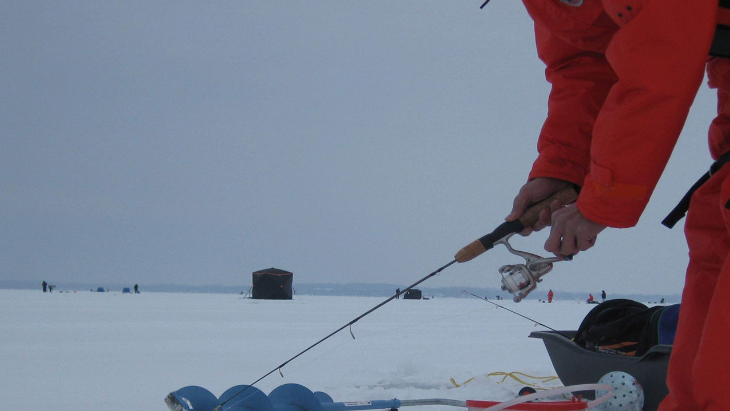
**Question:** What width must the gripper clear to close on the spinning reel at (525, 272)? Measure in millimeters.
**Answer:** 97 mm.

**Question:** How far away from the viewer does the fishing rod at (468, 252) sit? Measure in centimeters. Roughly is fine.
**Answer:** 138 cm.

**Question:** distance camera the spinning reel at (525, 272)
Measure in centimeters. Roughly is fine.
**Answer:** 126 cm.

